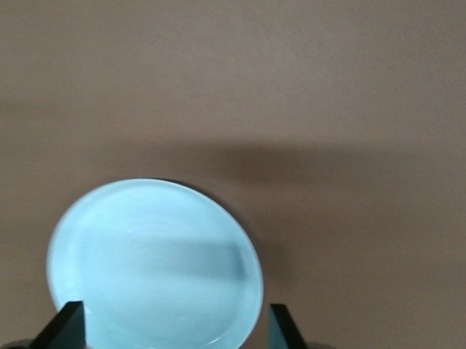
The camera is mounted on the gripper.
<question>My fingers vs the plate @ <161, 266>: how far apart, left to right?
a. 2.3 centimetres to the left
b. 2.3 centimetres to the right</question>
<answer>a. 2.3 centimetres to the left</answer>
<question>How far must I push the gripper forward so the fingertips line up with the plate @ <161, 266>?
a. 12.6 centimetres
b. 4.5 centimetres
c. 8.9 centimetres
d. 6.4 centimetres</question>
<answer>a. 12.6 centimetres</answer>
